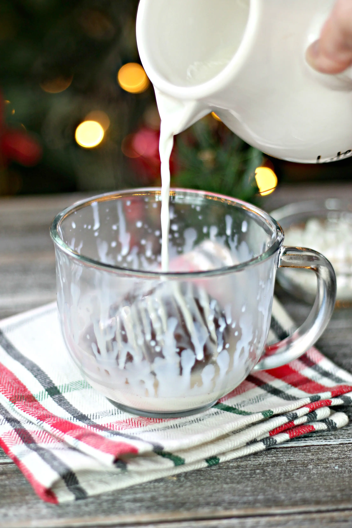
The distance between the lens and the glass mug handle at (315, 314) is 37.3 cm.
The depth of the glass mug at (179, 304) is 36.3 cm.
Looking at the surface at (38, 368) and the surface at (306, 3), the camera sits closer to the surface at (306, 3).
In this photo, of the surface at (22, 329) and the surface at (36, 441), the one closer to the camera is the surface at (36, 441).
